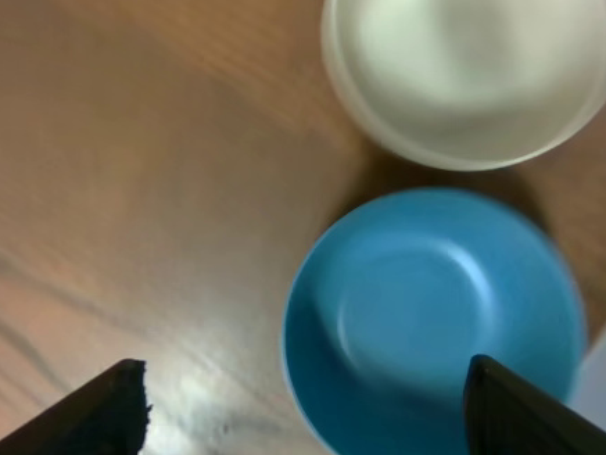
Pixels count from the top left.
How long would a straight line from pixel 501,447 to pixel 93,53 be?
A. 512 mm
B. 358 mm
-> B.
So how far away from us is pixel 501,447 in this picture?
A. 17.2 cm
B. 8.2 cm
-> B.
